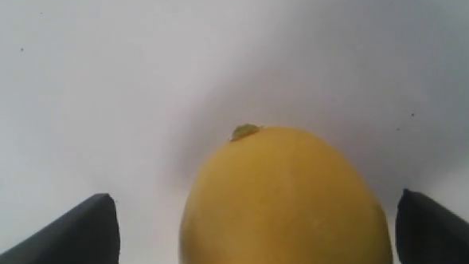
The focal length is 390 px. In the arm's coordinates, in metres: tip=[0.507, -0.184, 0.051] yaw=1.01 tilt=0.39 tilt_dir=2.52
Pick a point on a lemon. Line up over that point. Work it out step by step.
Lemon: pixel (287, 221)
Spot straight below the gripper: (258, 220)
Error right in the image ≈ 0.005 m
Error up in the image ≈ 0.007 m
Image right, in the arm's axes = (cos(yaw), sin(yaw)) = (cos(1.01), sin(1.01)) = (0.532, 0.847)
Image up, in the arm's axes = (-sin(yaw), cos(yaw)) = (-0.847, 0.532)
Move = error right × image right + error up × image up = 0.005 × (0.532, 0.847) + 0.007 × (-0.847, 0.532) = (-0.003, 0.008) m
Target = tip + move = (0.507, -0.184) + (-0.003, 0.008) = (0.504, -0.176) m
Length of the move = √((-0.003)² + 0.008²) = 0.009 m
Lined up before moving (within 0.02 m)? 0.009 < 0.02, so yes
